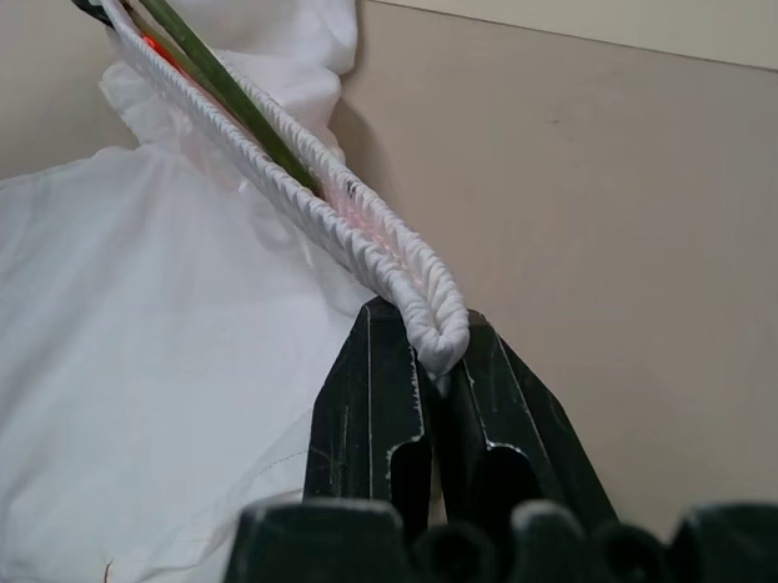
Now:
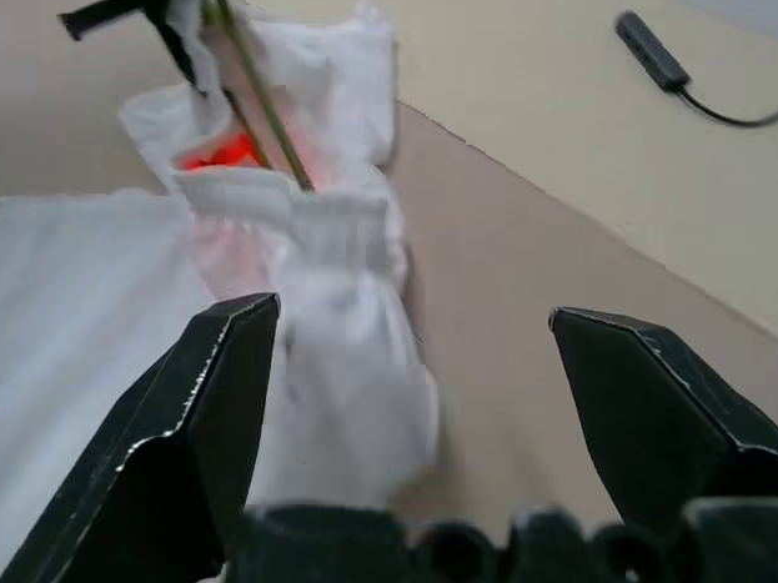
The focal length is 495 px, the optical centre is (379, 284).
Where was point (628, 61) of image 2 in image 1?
out of view
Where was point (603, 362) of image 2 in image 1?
on the gripper
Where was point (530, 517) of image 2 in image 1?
on the gripper
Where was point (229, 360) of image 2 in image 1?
on the gripper
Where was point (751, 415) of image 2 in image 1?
on the gripper
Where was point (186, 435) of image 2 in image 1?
on the gripper
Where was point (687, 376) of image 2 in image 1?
on the gripper
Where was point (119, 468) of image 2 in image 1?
on the gripper
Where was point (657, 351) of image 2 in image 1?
on the gripper
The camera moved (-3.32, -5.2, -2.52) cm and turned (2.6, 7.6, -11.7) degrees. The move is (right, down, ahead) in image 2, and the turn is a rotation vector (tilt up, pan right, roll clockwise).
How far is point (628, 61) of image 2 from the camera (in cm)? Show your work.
Same point in image 1: out of view, so can't triangulate
Estimated depth ≈ 41.8 cm
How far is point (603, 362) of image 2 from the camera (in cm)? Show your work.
Same point in image 1: it moves with the camera, so can't triangulate
Estimated depth ≈ 8.2 cm
